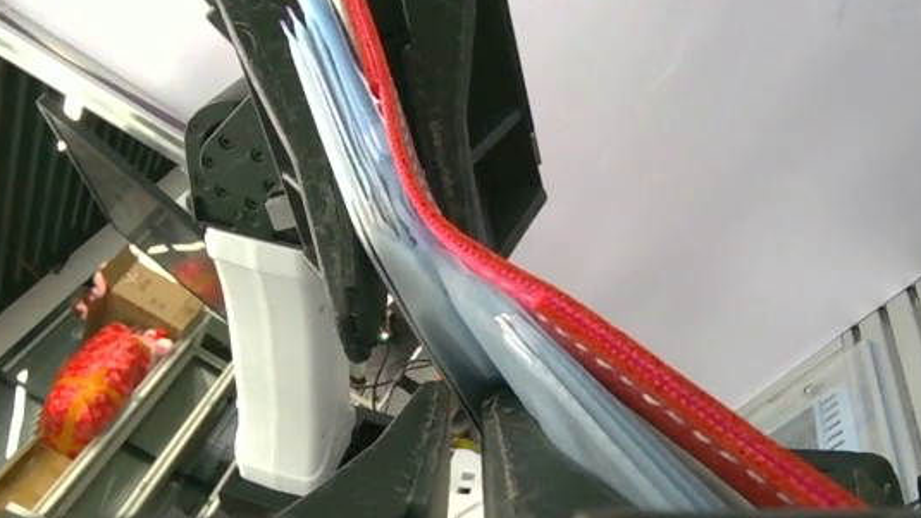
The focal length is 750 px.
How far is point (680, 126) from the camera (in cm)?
60.0
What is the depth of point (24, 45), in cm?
68.0
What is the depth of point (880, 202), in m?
0.60
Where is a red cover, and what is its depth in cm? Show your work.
Position in the image: (104, 370)
Edges: (49, 444), (132, 333)
Span in the image = sqrt((132 - 49)^2 + (444 - 333)^2) = 139 px
Real span ≈ 67.4 cm
Depth = focal length * real span / span in the image = 750 * 67.4 / 139 = 363.7 cm
